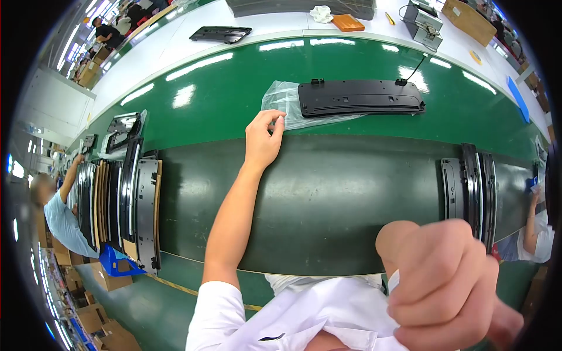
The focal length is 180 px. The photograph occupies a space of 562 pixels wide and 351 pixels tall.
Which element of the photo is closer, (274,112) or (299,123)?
(274,112)

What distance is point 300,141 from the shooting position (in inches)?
16.26

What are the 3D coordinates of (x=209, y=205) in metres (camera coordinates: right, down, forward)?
(-0.196, 0.054, 0.444)

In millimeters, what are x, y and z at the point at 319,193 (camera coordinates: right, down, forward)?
(77, 18, 396)

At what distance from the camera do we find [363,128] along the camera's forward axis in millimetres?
405

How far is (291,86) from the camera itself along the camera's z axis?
44.4 cm

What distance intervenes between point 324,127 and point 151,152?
543 millimetres

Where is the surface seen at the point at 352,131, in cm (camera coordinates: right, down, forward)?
(16.9, -13.4, 40.9)

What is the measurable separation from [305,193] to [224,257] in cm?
22.1

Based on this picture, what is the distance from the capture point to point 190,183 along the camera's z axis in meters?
0.457

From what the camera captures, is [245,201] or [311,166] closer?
[245,201]

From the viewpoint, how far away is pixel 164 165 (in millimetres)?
470

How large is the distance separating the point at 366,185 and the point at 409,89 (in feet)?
1.078

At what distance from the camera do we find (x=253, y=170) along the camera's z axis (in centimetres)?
36.6

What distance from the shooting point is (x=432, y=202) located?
34.2cm

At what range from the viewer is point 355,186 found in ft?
1.262

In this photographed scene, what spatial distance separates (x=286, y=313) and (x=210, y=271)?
0.567 feet

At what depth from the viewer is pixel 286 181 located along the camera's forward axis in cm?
40.9

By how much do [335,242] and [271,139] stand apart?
0.264 m

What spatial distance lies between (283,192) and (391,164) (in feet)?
0.880
